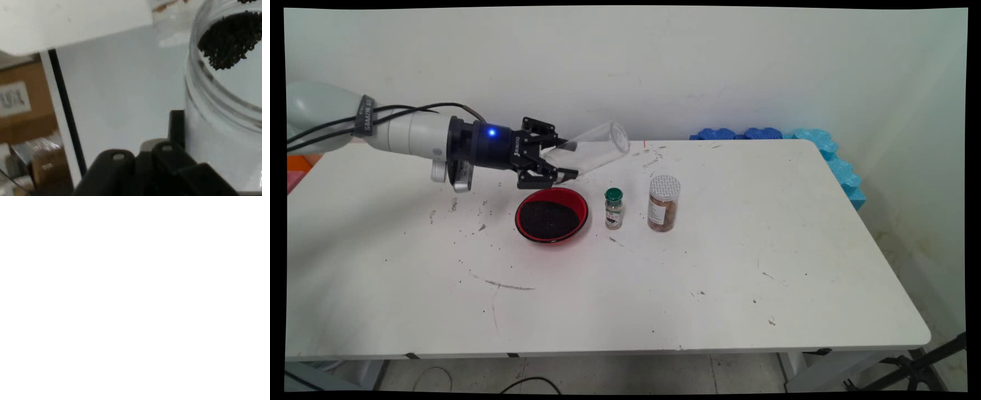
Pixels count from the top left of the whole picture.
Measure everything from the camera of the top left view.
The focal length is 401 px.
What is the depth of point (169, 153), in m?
0.138
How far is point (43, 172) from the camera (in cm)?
183.8
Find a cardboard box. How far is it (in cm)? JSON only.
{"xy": [8, 100], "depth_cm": 127.2}
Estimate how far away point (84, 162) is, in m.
1.003
